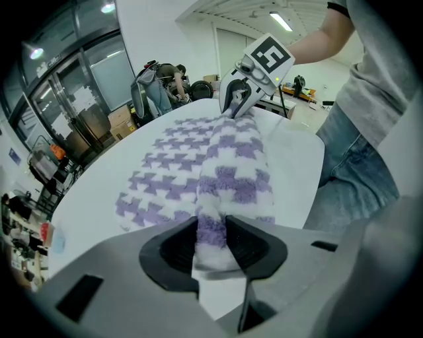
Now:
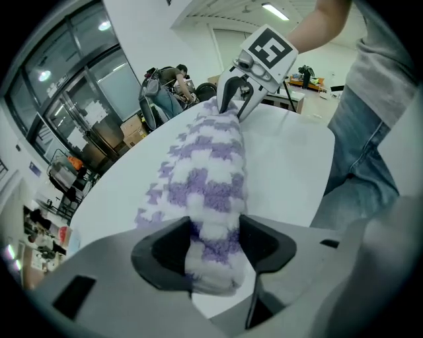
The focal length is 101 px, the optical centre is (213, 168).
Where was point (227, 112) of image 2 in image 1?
moved
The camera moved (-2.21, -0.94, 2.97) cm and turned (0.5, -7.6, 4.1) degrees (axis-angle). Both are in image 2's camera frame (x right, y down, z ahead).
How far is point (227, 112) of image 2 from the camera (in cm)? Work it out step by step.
Same point in image 1: it moved, so can't triangulate
Estimated depth ≈ 21.9 cm
